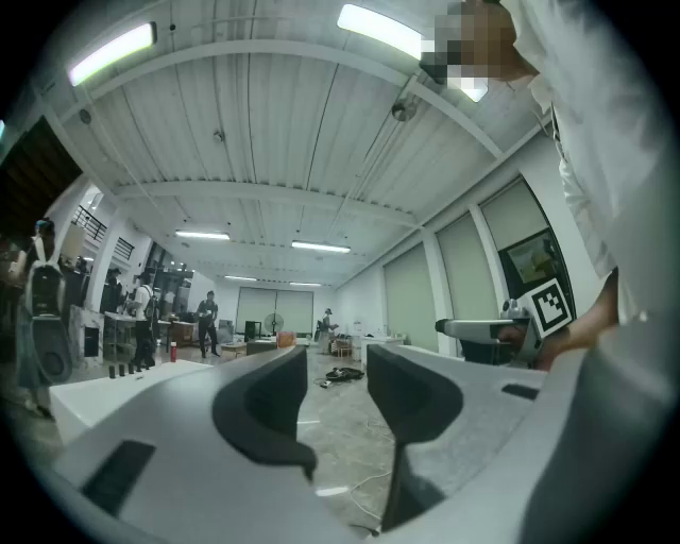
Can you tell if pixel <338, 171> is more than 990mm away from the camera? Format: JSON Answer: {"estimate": true}
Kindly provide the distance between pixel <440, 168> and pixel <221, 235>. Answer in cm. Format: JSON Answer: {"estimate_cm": 370.5}
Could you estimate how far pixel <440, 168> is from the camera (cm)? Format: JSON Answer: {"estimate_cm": 172.9}
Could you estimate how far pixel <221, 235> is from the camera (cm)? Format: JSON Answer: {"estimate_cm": 257.1}
